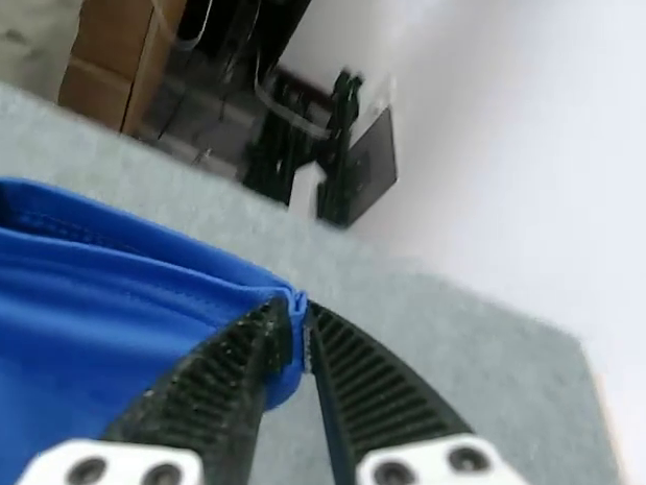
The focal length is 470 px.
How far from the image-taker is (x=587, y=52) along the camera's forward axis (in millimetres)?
594

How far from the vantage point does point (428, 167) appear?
2.792 ft

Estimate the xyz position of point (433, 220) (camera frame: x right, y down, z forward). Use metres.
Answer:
(0.180, -0.036, 0.775)

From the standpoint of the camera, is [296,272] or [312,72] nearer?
[296,272]

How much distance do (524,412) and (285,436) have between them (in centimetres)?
20.9

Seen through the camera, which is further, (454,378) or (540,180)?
(540,180)

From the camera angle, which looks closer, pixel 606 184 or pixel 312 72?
pixel 606 184

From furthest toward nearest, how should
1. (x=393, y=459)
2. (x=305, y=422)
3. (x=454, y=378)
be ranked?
(x=454, y=378), (x=305, y=422), (x=393, y=459)

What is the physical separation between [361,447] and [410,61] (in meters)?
1.115

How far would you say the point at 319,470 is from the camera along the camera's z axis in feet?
0.951

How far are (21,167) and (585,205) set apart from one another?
53.4 centimetres

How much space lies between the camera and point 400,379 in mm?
99

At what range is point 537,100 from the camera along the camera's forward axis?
649 millimetres

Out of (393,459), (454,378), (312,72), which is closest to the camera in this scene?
(393,459)

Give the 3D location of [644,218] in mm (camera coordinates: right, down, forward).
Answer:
(310, -23, 463)

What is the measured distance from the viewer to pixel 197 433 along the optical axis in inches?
3.32

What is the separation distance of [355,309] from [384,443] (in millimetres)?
280

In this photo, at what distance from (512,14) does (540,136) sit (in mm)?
277

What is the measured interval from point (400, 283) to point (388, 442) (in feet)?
1.050

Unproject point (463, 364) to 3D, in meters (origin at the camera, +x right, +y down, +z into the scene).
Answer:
(0.113, 0.098, 0.385)

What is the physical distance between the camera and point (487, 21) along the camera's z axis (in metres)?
0.833

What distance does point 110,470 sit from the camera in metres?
0.072

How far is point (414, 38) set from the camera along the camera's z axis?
3.615 ft
